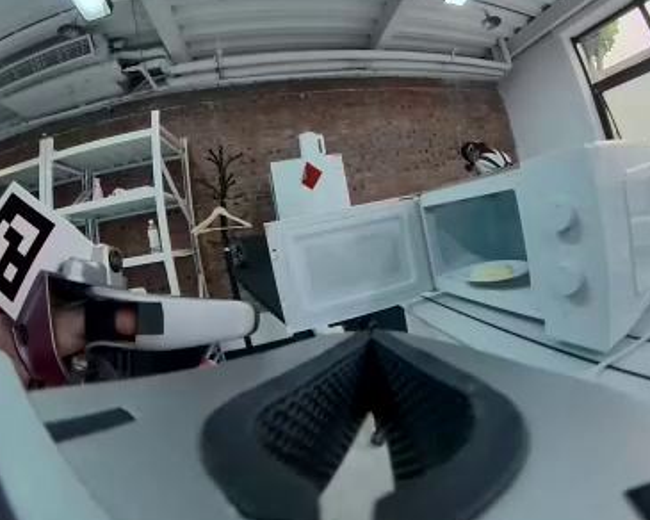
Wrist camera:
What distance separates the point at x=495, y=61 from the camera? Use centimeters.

189.5cm

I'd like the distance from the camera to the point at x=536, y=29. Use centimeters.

148.3cm

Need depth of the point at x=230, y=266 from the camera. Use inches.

73.2in

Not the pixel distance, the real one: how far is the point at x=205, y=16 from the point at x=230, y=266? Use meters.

1.861m

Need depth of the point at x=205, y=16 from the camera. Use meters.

1.459m

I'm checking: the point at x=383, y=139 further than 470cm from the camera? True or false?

false

